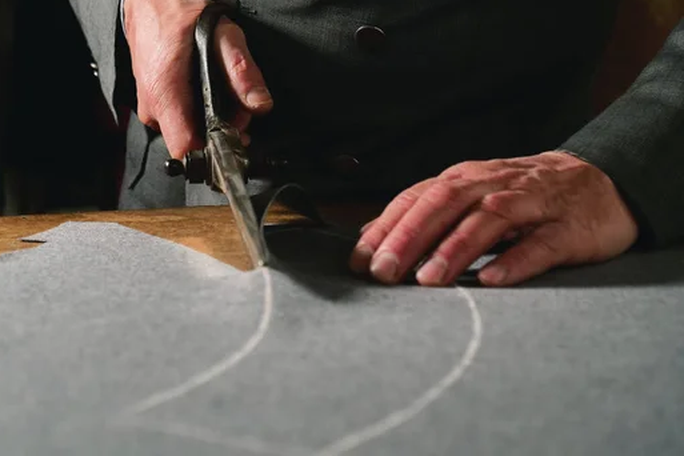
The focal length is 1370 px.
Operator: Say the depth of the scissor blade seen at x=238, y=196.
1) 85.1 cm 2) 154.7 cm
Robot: 1)
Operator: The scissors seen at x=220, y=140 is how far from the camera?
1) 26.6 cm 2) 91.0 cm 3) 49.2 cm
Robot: 2)
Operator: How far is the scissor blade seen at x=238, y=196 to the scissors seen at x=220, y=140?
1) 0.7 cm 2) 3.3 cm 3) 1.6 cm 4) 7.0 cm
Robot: 4)
